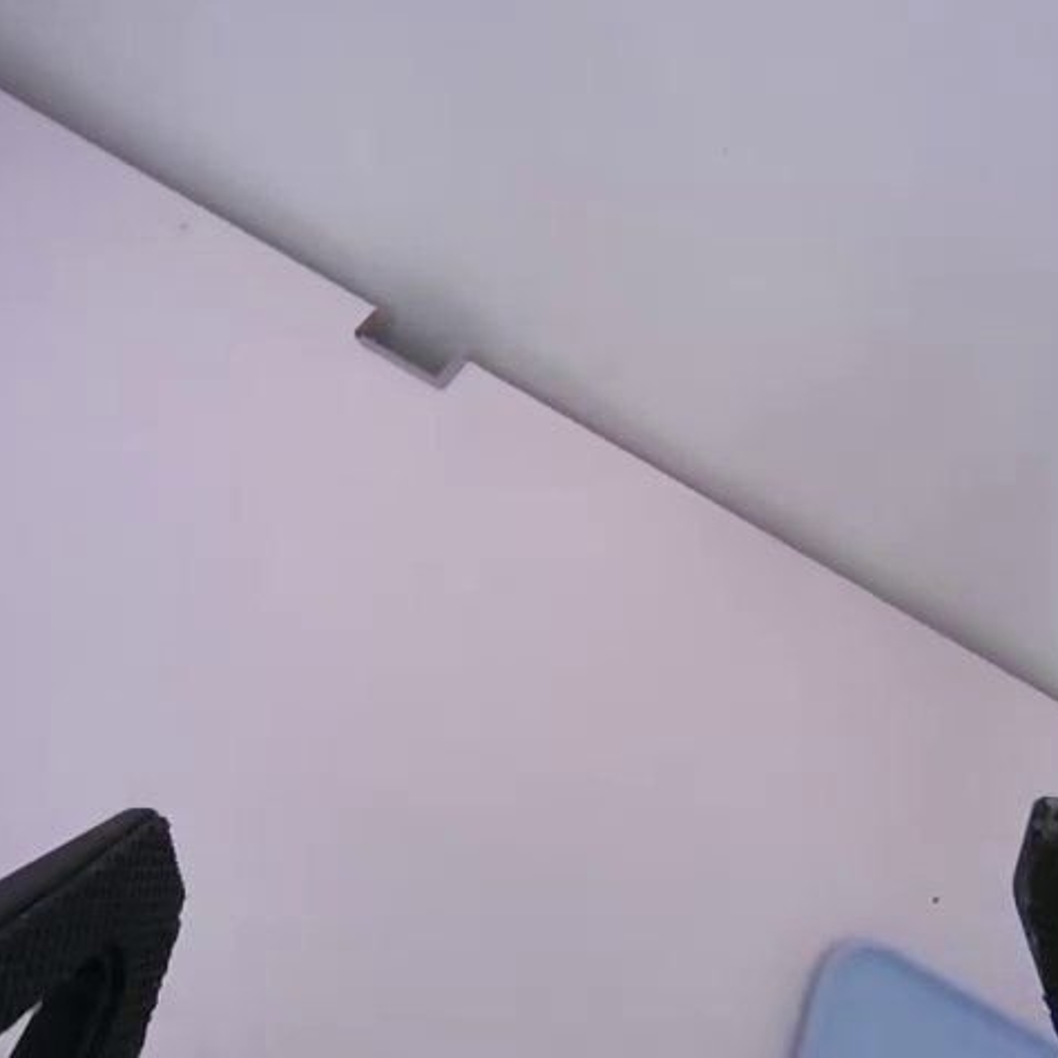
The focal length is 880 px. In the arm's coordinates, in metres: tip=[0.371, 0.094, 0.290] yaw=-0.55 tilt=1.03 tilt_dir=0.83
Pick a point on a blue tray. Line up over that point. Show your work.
Blue tray: at (900, 1012)
Spot straight below the gripper: (365, 1011)
Error right in the image ≈ 0.255 m
Error up in the image ≈ 0.003 m
Image right, in the arm's axes = (cos(yaw), sin(yaw)) = (cos(-0.55), sin(-0.55)) = (0.853, -0.523)
Image up, in the arm's axes = (-sin(yaw), cos(yaw)) = (0.523, 0.853)
Move = error right · image right + error up · image up = 0.255 · (0.853, -0.523) + 0.003 · (0.523, 0.853) = (0.219, -0.131) m
New position = tip + move = (0.371, 0.094) + (0.219, -0.131) = (0.590, -0.037) m
Length of the move = √(0.219² + (-0.131)²) = 0.255 m
Lined up already (within 0.02 m)? 0.255 ≥ 0.02, so no
